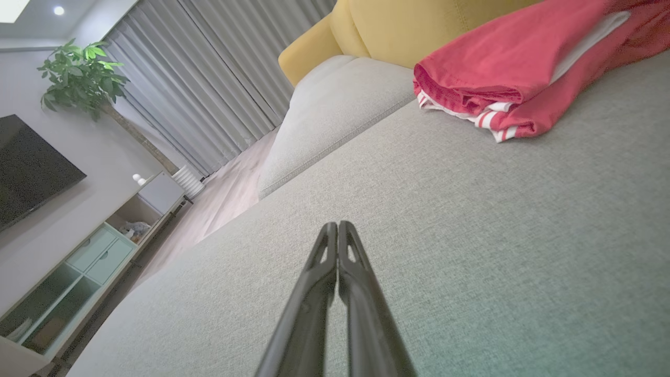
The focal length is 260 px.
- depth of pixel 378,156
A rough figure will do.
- 32 cm
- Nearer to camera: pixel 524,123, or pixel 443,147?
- pixel 524,123
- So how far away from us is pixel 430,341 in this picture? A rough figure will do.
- 15 cm
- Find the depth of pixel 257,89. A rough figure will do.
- 340 cm
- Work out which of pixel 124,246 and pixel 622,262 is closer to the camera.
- pixel 622,262
